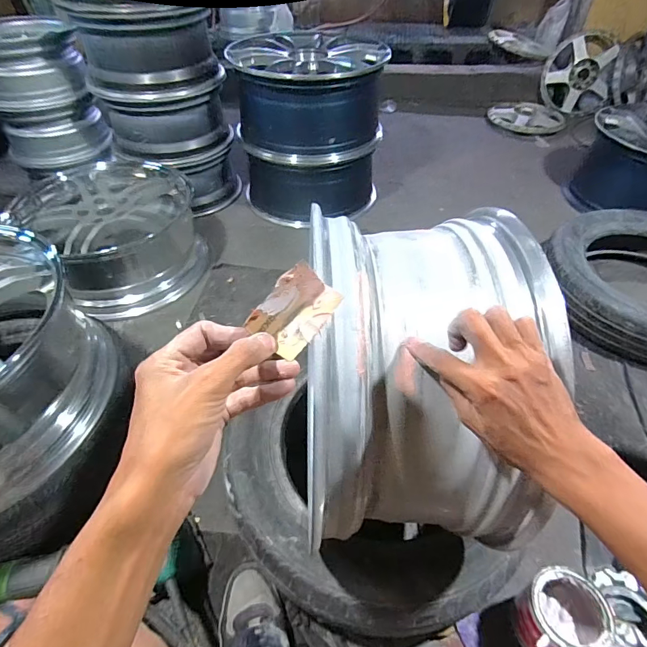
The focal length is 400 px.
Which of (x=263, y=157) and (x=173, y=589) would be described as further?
(x=263, y=157)

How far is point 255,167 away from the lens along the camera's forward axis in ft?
4.997

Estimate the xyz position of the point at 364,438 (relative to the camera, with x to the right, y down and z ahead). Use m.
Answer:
(0.038, 0.109, 0.380)

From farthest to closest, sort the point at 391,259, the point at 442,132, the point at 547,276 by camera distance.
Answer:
the point at 442,132 → the point at 391,259 → the point at 547,276

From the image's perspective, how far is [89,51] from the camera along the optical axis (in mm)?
1168

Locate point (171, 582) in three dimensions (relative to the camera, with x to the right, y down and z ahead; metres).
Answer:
(-0.223, 0.379, 0.589)

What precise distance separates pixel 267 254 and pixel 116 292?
0.483m

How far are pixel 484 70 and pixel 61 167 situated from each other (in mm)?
2014

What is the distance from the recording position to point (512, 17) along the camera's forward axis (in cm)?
221.8

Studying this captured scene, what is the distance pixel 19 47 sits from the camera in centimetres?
127.7

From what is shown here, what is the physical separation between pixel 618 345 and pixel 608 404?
0.161m

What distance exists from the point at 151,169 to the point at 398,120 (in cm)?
122.0

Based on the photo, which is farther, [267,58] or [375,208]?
[375,208]

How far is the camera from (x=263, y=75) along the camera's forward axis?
1168 mm

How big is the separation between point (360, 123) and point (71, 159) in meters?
1.044

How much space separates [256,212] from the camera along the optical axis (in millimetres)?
1556

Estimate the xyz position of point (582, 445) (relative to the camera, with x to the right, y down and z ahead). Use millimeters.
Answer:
(197, 93, 306)

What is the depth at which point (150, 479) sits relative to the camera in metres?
0.224

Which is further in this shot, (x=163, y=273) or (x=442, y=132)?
(x=442, y=132)

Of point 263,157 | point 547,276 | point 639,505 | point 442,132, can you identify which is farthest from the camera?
point 442,132

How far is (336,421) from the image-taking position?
0.374 metres

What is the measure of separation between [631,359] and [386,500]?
33.54 inches

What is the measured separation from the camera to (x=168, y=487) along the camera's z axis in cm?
23.0
